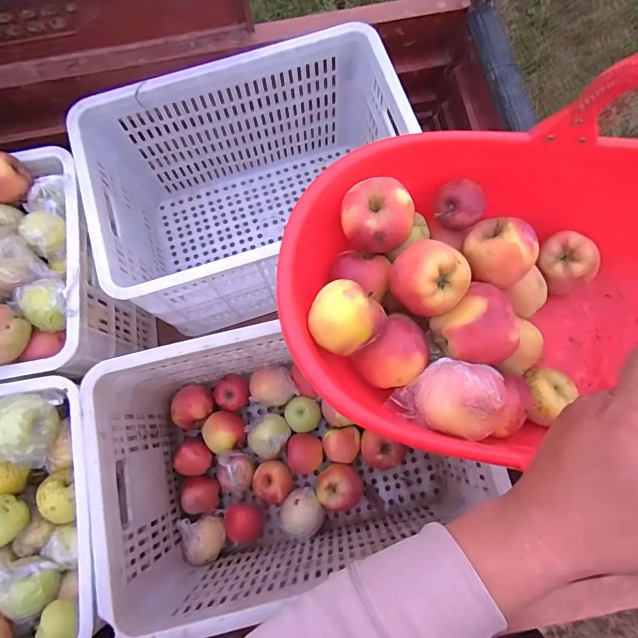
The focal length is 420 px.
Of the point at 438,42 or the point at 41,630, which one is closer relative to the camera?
the point at 41,630

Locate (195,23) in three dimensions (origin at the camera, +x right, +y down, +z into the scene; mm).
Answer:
(-197, -471, 672)

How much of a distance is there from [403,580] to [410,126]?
2.023 feet

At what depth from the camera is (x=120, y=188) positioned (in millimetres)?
762

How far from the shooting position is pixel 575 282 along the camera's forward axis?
50.1 cm

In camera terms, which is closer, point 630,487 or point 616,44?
point 630,487

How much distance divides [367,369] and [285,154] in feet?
2.137

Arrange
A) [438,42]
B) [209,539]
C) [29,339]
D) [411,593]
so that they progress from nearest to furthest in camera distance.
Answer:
[411,593]
[29,339]
[209,539]
[438,42]

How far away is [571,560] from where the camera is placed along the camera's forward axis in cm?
22.3

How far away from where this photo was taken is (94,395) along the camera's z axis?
1.861 feet

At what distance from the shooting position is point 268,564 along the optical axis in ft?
2.162

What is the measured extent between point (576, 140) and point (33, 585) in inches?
31.18

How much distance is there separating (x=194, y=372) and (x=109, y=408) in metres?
0.148

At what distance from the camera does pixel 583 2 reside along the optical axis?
60.41 inches

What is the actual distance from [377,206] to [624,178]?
0.962 ft

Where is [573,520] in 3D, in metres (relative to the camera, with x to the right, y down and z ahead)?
(0.137, 0.108, 0.226)

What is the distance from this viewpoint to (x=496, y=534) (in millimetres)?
245

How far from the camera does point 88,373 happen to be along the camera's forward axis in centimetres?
56.8

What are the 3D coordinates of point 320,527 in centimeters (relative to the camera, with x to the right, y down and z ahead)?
(0.4, 37.9, 76.3)

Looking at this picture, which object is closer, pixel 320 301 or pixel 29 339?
pixel 320 301

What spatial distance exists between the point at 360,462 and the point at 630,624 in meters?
0.991

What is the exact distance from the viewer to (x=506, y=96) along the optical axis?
653 mm

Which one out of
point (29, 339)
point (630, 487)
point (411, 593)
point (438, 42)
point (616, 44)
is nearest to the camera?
point (630, 487)
